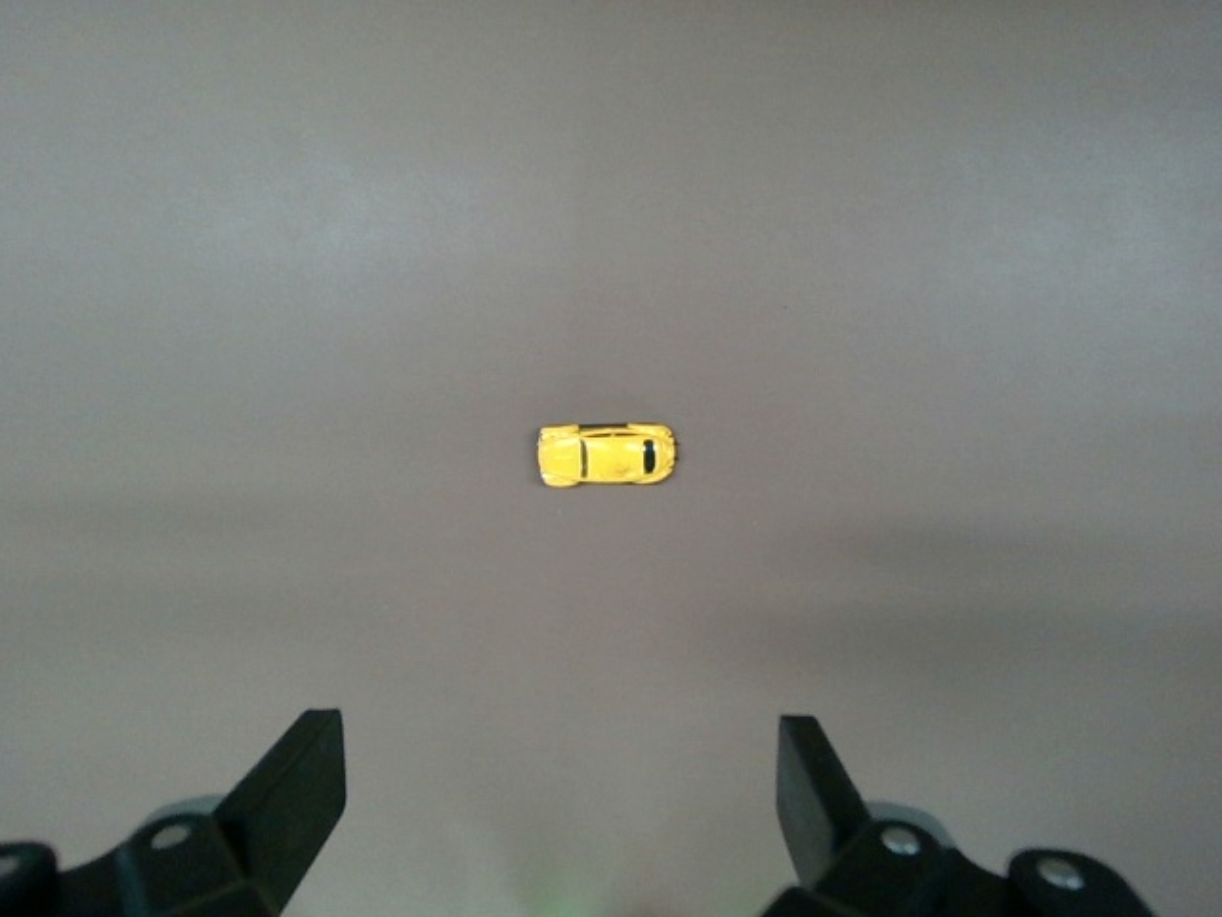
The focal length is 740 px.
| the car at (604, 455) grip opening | 44 millimeters |
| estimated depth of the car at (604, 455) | 559 millimeters |
